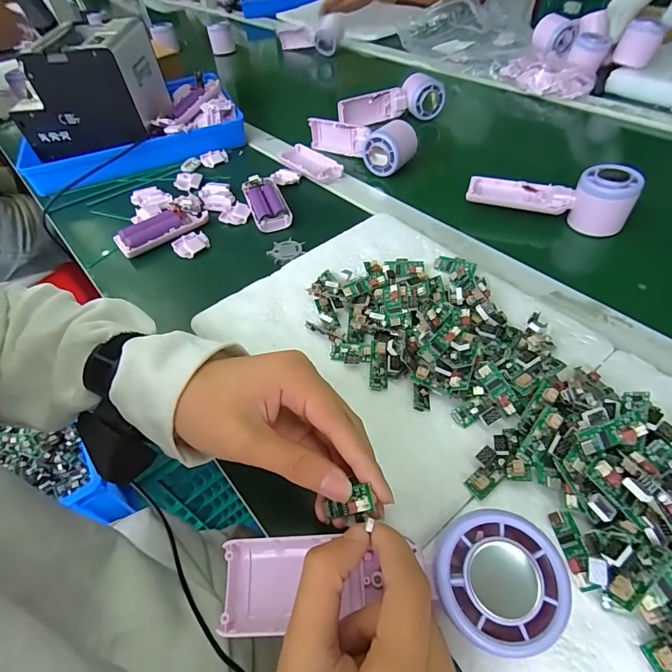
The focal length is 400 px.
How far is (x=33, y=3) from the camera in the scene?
543 mm

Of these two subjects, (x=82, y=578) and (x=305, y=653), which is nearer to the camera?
(x=305, y=653)

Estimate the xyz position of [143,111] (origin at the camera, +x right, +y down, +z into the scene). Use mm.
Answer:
(-277, -324, 576)

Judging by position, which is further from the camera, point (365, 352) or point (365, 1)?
point (365, 1)

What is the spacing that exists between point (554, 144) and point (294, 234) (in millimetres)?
603

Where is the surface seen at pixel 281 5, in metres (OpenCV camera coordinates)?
(-0.155, -0.934, 1.130)

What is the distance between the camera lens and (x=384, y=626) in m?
0.16

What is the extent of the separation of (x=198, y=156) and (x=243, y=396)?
49.8 centimetres

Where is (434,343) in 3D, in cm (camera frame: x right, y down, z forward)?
(7.4, 0.5, 30.0)

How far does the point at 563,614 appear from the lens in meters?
0.17

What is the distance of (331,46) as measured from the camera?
88.1 cm

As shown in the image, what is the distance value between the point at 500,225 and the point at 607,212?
107 millimetres

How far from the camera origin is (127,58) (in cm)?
52.5

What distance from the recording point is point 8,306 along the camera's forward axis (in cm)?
29.2

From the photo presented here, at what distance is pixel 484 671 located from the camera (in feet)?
0.65

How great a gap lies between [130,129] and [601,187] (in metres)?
0.60

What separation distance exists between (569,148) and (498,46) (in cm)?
28.8

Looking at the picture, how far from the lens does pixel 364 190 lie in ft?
1.72

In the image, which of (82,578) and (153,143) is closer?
(82,578)

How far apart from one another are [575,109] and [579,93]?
0.082ft

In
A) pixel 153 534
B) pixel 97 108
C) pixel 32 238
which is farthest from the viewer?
pixel 32 238

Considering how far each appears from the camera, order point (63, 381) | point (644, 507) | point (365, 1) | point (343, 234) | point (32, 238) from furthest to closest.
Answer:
point (365, 1) → point (32, 238) → point (343, 234) → point (63, 381) → point (644, 507)

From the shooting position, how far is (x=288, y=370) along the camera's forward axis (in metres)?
0.23
